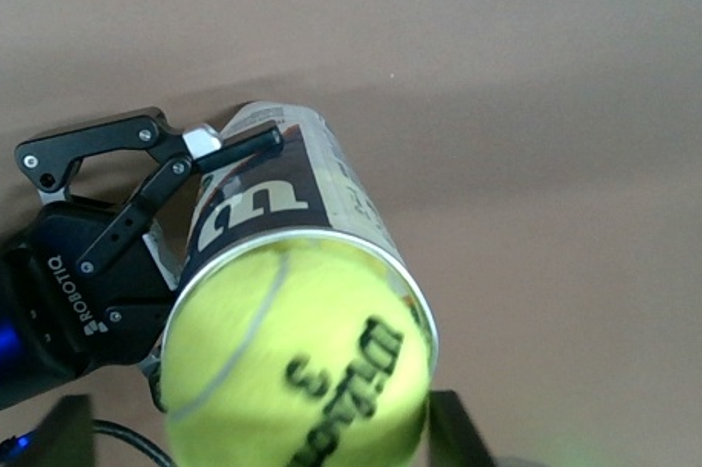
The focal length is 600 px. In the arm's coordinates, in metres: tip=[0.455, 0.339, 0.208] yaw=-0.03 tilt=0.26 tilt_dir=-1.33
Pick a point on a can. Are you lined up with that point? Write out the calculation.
Can: at (291, 190)
Spot straight below the gripper: (261, 404)
Gap right in the image: about 0.012 m
Gap up in the image: about 0.049 m
Image right, in the arm's axes = (cos(yaw), sin(yaw)) = (cos(-0.03), sin(-0.03)) = (1.000, -0.030)
Image up, in the arm's axes = (-sin(yaw), cos(yaw)) = (0.030, 1.000)
Move = gap right * image right + gap up * image up = 0.012 * (1.000, -0.030) + 0.049 * (0.030, 1.000) = (0.013, 0.049) m
Goal = tip + move = (0.455, 0.339) + (0.013, 0.049) = (0.468, 0.388) m
Length of the move = sqrt(0.013^2 + 0.049^2) = 0.051 m
Lined up (within 0.02 m)? 0.051 >= 0.02, so no
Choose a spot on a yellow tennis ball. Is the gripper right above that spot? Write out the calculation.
Yellow tennis ball: at (295, 359)
Spot straight below the gripper: (261, 404)
Gap right in the image: about 0.007 m
Gap up in the image: about 0.033 m
Image right, in the arm's axes = (cos(yaw), sin(yaw)) = (cos(-0.03), sin(-0.03)) = (1.000, -0.030)
Image up, in the arm's axes = (-sin(yaw), cos(yaw)) = (0.030, 1.000)
Move = gap right * image right + gap up * image up = 0.007 * (1.000, -0.030) + 0.033 * (0.030, 1.000) = (0.008, 0.033) m
Goal = tip + move = (0.455, 0.339) + (0.008, 0.033) = (0.463, 0.372) m
Length of the move = sqrt(0.008^2 + 0.033^2) = 0.034 m
Lined up (within 0.02 m)? 0.034 >= 0.02, so no
